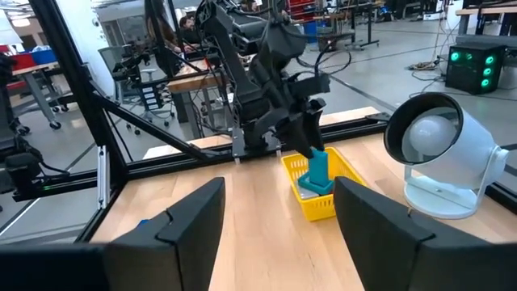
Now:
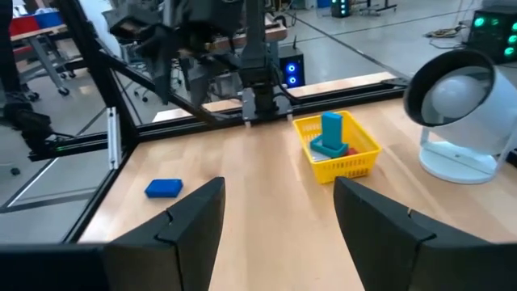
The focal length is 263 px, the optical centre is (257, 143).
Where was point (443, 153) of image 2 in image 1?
[425, 188]
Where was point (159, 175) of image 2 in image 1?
[148, 215]
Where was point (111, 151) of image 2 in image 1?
[100, 190]
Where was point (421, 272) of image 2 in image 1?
on the gripper
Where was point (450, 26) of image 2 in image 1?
[429, 59]
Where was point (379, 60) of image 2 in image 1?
[366, 91]
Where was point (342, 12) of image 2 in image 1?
[329, 47]
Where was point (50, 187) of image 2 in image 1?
[34, 224]
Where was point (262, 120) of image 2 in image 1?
[251, 156]
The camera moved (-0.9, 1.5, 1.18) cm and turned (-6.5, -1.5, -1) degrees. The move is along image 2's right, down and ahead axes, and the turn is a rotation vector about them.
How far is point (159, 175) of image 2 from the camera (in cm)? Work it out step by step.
In image 1: (148, 215)
Lens distortion: small
With the camera's turn undone = (148, 215) rotated by (6.5, 1.5, 1) degrees = (157, 181)
Disparity in y = 181 - 175 = 6 px, too small to triangulate
Depth by eye ≈ 54.4 cm
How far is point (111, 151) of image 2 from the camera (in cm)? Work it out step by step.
In image 1: (100, 190)
Lens distortion: small
With the camera's turn undone = (100, 190) rotated by (6.5, 1.5, 1) degrees = (111, 157)
Disparity in y = 157 - 151 = 6 px, too small to triangulate
Depth by eye ≈ 60.6 cm
